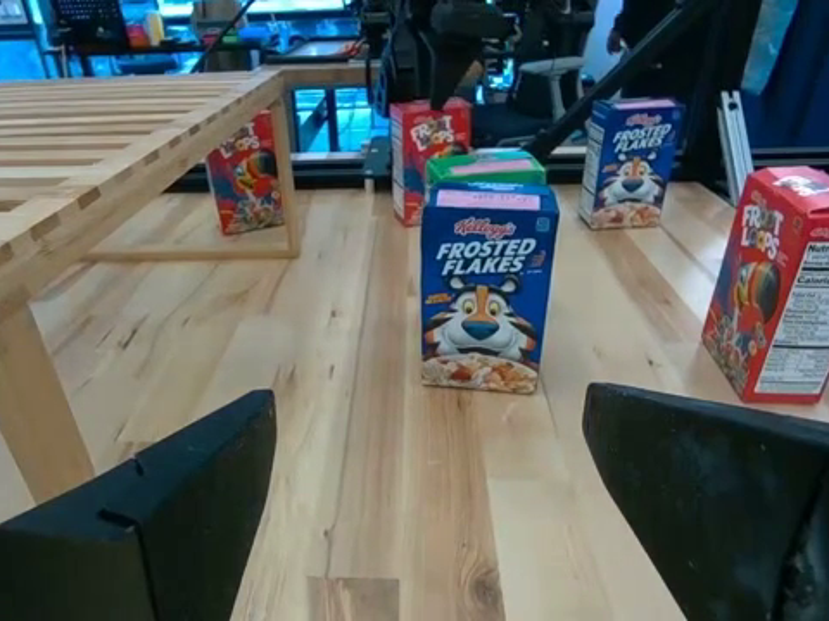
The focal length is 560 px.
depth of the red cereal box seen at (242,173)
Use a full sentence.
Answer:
The estimated depth of the red cereal box seen at (242,173) from the camera is 0.600 meters.
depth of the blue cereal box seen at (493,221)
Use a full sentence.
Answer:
The estimated depth of the blue cereal box seen at (493,221) from the camera is 0.313 meters.
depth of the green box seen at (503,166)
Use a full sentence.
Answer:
The estimated depth of the green box seen at (503,166) from the camera is 0.365 meters.
